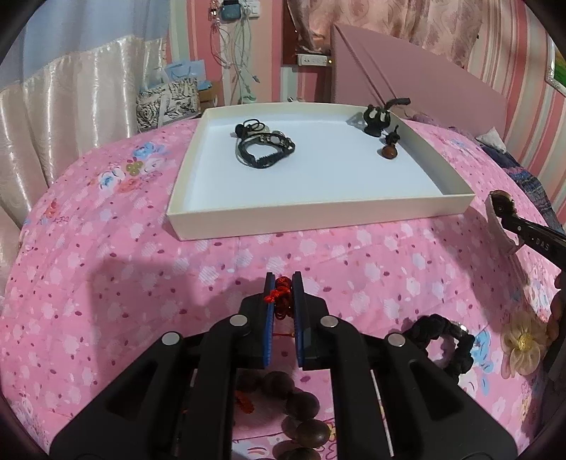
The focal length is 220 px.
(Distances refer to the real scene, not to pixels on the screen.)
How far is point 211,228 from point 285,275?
0.069 metres

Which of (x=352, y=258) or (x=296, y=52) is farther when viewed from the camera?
(x=296, y=52)

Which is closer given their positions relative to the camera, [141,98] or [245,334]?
[245,334]

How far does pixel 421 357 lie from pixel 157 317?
0.157m

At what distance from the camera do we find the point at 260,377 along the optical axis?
10.3 centimetres

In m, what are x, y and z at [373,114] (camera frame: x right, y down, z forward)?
(0.158, -0.195, 0.325)

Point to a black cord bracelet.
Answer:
(263, 149)

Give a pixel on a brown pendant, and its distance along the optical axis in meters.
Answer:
(389, 151), 0.273 meters

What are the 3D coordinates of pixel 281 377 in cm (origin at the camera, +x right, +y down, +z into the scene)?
(-0.1, 8.3, 9.9)

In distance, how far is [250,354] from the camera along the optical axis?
0.061 metres

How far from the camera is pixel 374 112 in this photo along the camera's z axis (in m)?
0.328

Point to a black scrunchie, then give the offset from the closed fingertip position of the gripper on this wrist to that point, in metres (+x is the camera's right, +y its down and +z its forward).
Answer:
(445, 339), offset (0.126, 0.054, -0.015)

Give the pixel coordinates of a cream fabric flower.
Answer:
(523,345)

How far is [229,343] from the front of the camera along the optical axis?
0.061 m

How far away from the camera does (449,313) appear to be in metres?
0.130

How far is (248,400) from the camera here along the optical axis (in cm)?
8.7

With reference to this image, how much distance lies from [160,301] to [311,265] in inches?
4.66

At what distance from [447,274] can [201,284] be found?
0.694 feet

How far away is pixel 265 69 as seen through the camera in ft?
2.849

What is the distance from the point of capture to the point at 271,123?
12.83 inches

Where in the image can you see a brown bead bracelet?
[301,406]

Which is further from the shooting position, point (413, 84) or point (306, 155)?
point (413, 84)

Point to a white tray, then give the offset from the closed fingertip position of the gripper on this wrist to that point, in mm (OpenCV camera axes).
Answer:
[318, 216], offset (29, -42, 43)
